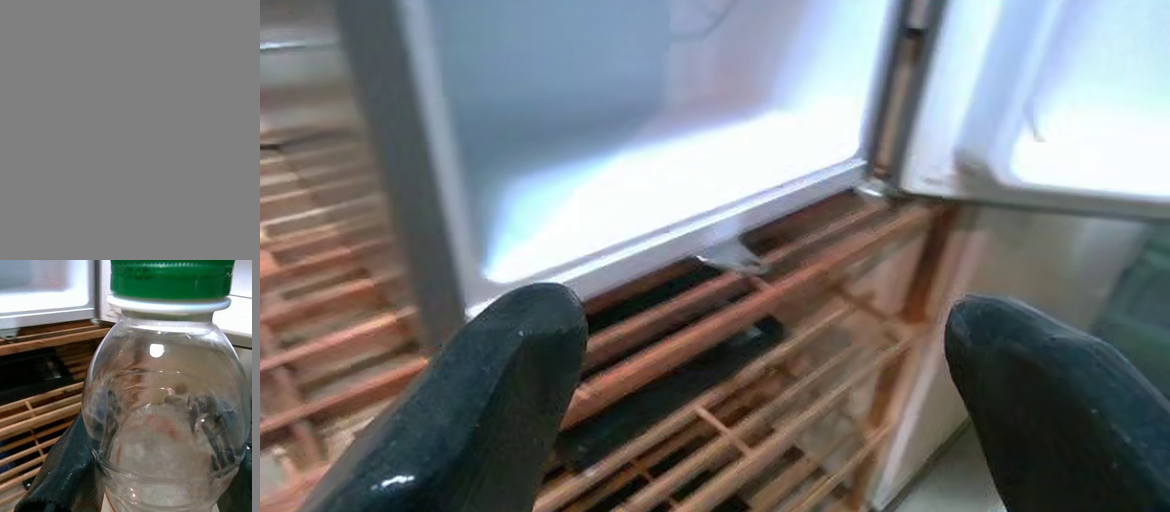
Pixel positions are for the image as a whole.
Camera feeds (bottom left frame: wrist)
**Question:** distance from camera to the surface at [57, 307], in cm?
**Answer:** 44.4 centimetres

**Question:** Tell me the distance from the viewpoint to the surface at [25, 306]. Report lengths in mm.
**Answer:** 421 millimetres

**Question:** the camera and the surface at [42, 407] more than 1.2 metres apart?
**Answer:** no

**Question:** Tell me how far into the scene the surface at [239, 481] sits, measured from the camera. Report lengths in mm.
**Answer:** 63 millimetres

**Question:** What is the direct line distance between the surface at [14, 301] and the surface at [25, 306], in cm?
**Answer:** 3.7 centimetres

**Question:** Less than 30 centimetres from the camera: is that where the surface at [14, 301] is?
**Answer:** no

